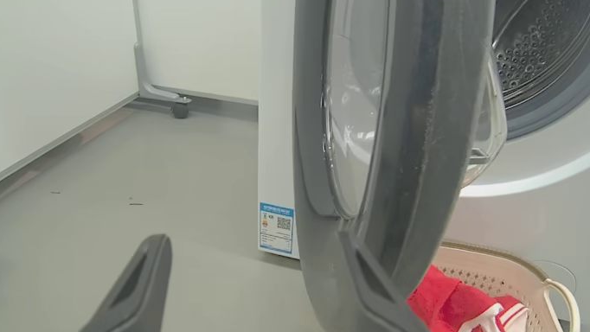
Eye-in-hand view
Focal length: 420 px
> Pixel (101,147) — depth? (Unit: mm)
Close to 1060 mm.
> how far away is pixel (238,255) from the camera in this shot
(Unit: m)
It's 0.786 m away.
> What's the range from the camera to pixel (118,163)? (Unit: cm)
I'd estimate 99.0 cm.
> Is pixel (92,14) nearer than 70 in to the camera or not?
Yes
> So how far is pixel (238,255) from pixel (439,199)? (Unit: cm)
approx 63.2 cm
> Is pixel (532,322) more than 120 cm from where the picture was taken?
No
